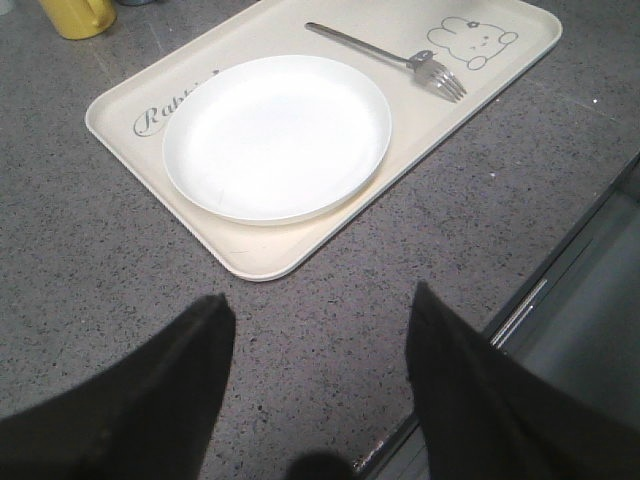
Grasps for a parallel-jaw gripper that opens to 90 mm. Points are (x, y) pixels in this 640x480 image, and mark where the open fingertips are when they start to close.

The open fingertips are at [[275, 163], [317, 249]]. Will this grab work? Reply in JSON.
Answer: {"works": true}

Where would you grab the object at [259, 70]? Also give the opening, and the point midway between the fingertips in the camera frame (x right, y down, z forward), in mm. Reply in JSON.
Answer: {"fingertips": [[323, 146], [373, 204]], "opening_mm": 73, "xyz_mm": [20, -34, 379]}

